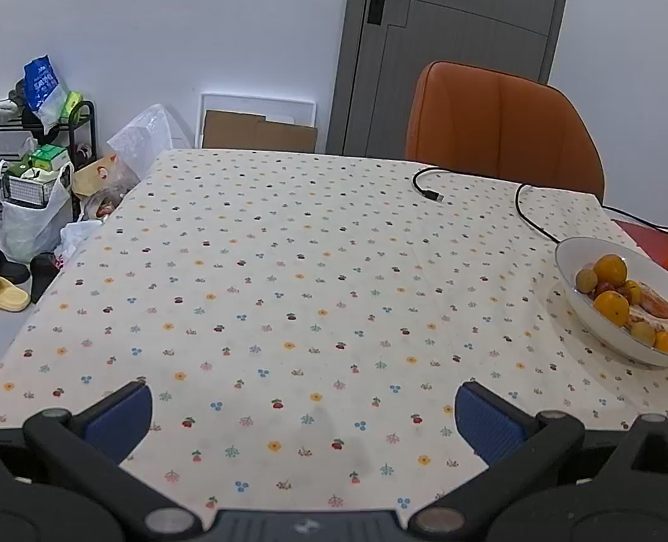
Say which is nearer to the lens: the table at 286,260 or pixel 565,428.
pixel 565,428
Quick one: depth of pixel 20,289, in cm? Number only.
133.7
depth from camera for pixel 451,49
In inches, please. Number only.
65.1
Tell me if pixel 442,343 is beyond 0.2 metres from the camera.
Yes
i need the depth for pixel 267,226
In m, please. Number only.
0.464
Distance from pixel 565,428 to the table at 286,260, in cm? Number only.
34.7
